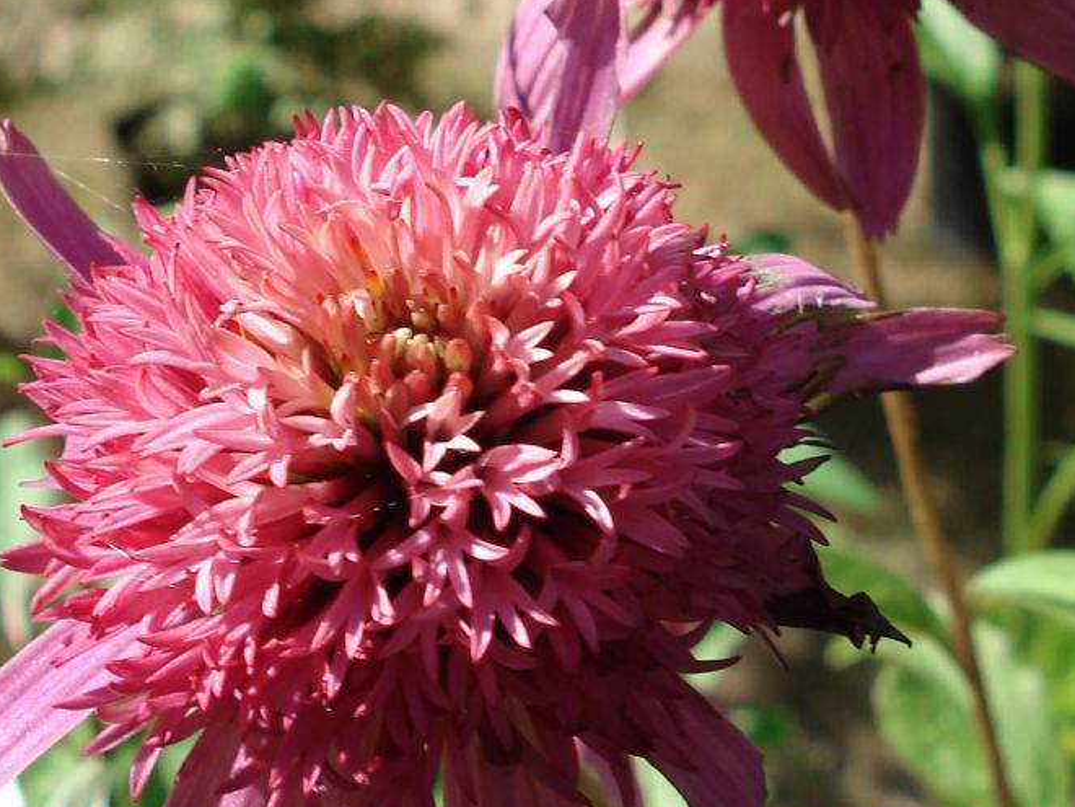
How wide should I open the fingers to get around the flower center pompom near (417, 447)? 6.2 cm.
